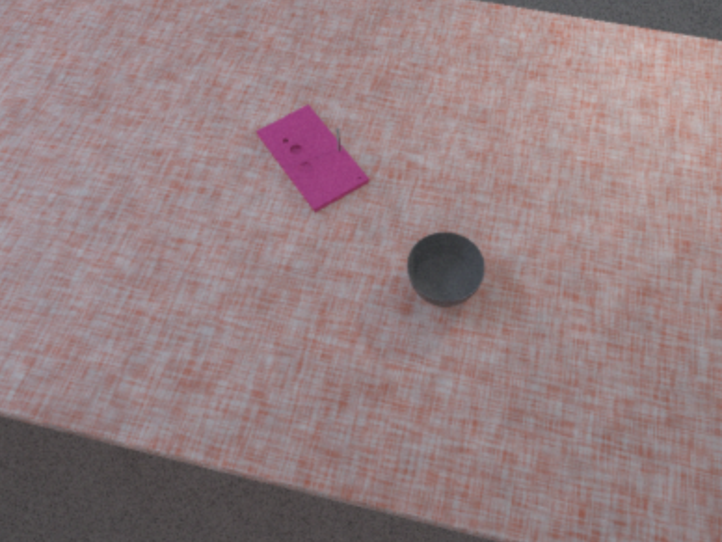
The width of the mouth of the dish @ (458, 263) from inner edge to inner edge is 12.0 centimetres.
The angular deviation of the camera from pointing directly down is 28 degrees.
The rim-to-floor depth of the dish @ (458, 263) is 4.9 centimetres.
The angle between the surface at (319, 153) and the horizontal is 1 degree.
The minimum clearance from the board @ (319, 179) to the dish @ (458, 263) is 17.1 centimetres.
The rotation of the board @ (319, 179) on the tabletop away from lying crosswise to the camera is 57 degrees.
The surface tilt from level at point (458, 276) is 0 degrees.
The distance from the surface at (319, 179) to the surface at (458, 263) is 28.6 centimetres.
